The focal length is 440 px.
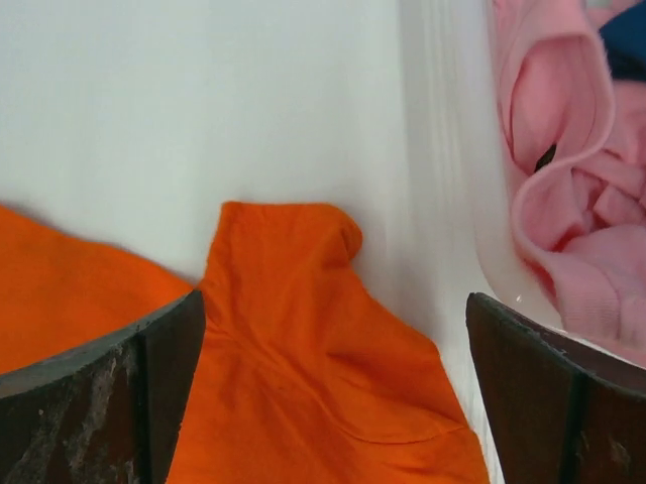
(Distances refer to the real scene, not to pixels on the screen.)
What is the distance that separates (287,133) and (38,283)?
0.676 feet

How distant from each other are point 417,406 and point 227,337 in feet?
0.41

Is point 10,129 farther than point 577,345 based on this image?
Yes

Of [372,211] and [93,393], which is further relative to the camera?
[372,211]

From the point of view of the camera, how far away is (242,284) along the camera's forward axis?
0.29 metres

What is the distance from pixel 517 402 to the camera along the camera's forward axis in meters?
0.10

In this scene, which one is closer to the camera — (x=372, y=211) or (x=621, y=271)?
(x=621, y=271)

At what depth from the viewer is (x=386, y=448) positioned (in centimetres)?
24.8

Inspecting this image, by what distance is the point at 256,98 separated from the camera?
314 mm

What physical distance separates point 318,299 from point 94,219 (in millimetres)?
176

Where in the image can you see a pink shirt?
(616, 201)

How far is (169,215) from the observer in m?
0.31

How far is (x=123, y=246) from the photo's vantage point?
31.2 cm

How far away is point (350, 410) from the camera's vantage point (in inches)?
10.10

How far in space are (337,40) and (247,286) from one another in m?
0.18

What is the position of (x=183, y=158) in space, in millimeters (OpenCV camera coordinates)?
(-99, -59, 316)

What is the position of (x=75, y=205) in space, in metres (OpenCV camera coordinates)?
(-0.180, -0.027, 0.327)

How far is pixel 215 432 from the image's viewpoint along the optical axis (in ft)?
0.89
